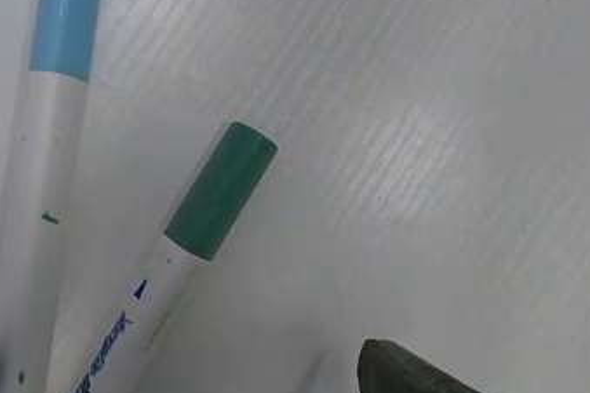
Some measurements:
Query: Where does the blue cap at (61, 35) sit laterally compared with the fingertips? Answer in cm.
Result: 2.3 centimetres left
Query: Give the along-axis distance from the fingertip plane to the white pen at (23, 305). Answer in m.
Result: 0.012 metres
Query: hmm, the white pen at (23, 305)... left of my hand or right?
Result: left
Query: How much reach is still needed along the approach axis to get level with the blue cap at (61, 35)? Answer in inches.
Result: 1.9 inches
